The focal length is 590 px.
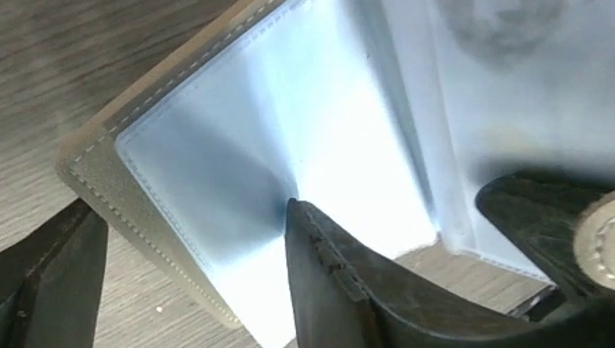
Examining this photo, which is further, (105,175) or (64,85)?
(64,85)

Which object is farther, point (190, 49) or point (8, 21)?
point (8, 21)

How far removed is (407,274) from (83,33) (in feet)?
0.339

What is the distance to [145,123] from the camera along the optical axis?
11.3 centimetres

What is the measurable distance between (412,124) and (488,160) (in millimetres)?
19

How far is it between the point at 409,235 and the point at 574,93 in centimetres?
6.7

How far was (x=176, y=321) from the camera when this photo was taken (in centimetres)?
23.1

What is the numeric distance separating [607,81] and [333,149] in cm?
5.7

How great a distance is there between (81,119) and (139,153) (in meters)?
0.055

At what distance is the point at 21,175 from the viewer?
0.157m

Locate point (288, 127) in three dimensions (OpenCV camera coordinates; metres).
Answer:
(-0.005, -0.011, 0.135)

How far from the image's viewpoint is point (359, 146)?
0.486ft

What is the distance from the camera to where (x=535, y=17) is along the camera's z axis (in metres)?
0.110

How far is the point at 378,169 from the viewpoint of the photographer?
0.508ft

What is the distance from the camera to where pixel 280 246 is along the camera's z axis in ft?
0.498

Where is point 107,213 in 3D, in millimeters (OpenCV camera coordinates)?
(-42, 8, 119)

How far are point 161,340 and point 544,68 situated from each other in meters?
0.176

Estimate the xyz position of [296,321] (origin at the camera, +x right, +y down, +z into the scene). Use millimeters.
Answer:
(-3, 31, 128)

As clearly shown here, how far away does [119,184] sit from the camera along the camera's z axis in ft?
0.384

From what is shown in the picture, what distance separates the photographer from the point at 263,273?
154 mm
